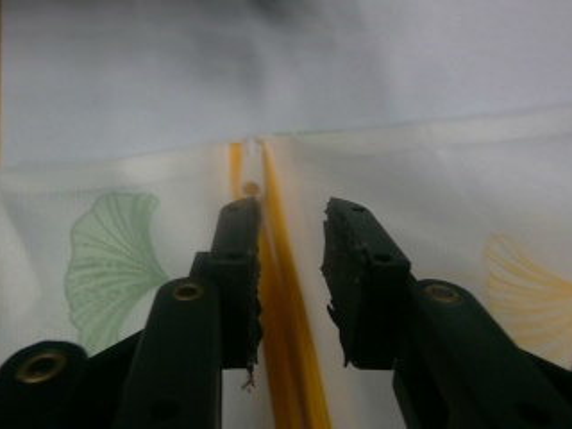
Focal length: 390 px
- So how far away from us is the orange zipper strip at (x=286, y=304) in this picture in mm? Answer in a sentence.
- The depth of the orange zipper strip at (x=286, y=304) is 106 mm.
- What's the depth of pixel (x=117, y=354) in this frame in mm? Tell me briefly.
- Pixel (x=117, y=354) has a depth from the camera of 60 mm.
- From this vantage point, how far off is pixel (x=274, y=159) in mm? Tell me briefly.
- The scene depth at pixel (x=274, y=159) is 133 mm.
- Can you tell if pixel (x=533, y=106) is more than 300 mm away from the camera?
- No
- Which of pixel (x=571, y=72) and pixel (x=501, y=269) is at the front, depth-wise? Answer in a sentence.
- Comparing pixel (x=571, y=72) and pixel (x=501, y=269), the smaller distance from the camera belongs to pixel (x=501, y=269).
